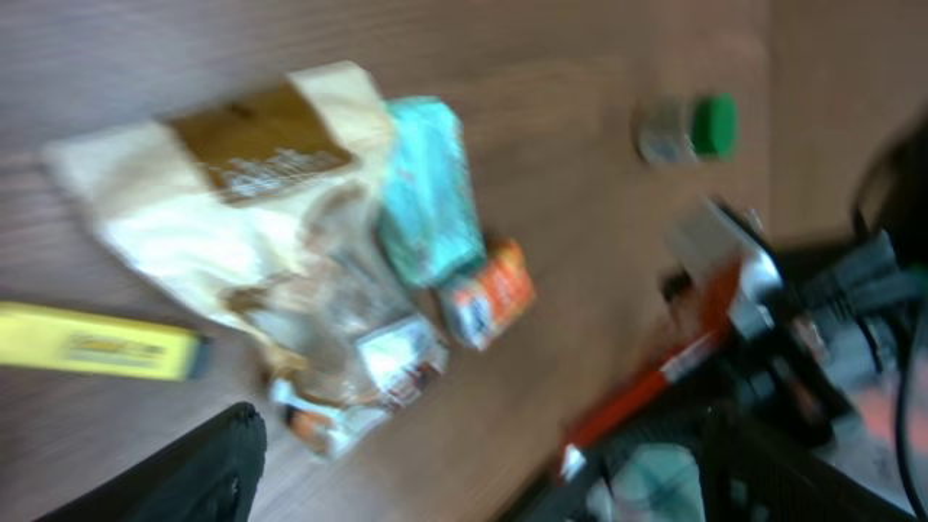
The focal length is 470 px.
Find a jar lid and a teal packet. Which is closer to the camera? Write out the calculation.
Jar lid: at (714, 132), depth ≈ 46.5 cm
Teal packet: at (427, 225), depth ≈ 30.9 cm
Compare the depths: 30.9 < 46.5
Closer to the camera: teal packet
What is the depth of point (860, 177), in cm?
76.4
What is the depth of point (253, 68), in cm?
24.9
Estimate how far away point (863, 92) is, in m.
0.719
